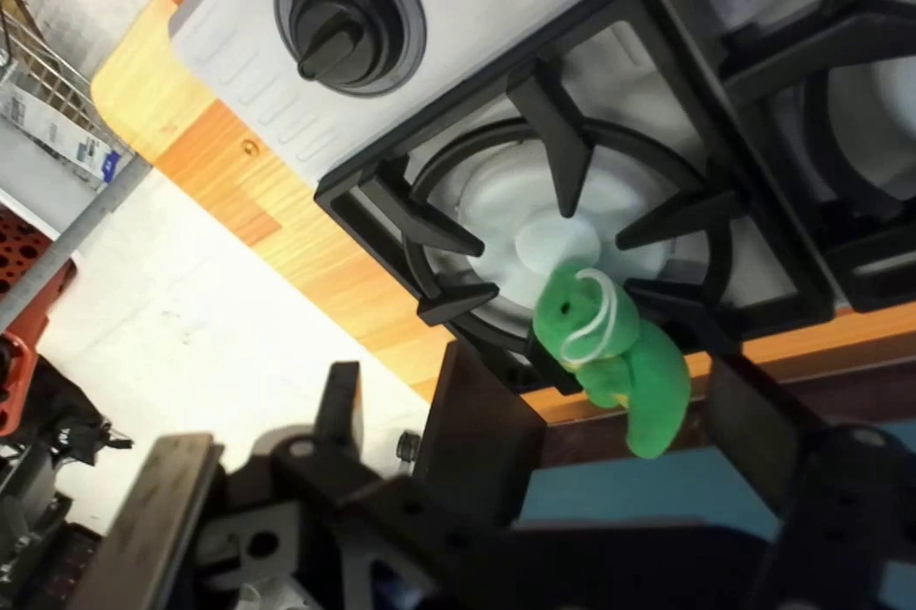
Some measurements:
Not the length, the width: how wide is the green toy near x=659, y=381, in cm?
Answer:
~3.1 centimetres
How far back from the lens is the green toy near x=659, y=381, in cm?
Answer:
~21.0 centimetres
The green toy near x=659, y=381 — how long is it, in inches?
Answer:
~2.6 inches
